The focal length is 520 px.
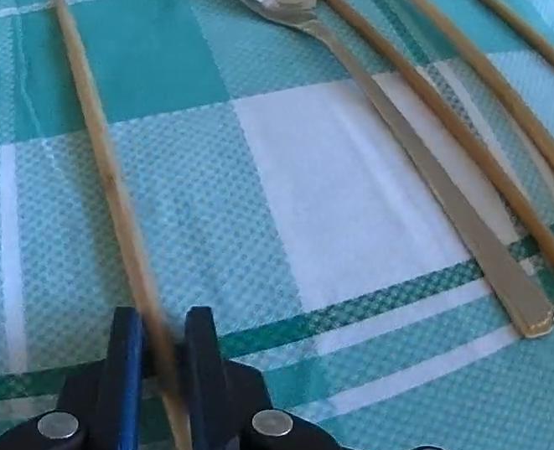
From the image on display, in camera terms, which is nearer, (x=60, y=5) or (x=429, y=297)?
(x=429, y=297)

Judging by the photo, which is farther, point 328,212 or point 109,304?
point 328,212

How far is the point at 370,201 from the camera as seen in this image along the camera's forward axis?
0.510 ft

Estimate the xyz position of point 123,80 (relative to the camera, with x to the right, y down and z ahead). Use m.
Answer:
(-0.052, -0.050, 0.168)

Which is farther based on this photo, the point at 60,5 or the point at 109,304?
the point at 60,5

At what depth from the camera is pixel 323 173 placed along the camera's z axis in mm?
158

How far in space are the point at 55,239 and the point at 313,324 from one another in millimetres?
75

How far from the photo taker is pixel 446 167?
165mm

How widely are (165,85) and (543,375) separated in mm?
152

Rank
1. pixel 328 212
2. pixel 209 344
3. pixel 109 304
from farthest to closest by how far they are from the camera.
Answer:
pixel 328 212
pixel 109 304
pixel 209 344

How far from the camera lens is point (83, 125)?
0.513ft

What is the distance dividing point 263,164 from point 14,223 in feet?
0.251

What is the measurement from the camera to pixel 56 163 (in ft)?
0.485

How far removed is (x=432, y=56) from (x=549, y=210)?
0.074m

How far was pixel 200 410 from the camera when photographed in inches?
3.42

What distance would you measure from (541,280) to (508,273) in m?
0.014

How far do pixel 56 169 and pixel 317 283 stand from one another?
85 mm

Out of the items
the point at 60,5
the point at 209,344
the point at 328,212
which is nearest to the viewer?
the point at 209,344

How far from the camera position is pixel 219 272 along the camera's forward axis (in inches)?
5.44

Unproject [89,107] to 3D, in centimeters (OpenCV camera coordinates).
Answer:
(-6.1, -3.9, 16.0)

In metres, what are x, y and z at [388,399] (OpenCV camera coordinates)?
(0.030, 0.044, 0.127)

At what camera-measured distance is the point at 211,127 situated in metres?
0.162

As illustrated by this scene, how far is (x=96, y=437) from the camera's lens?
7.7 centimetres
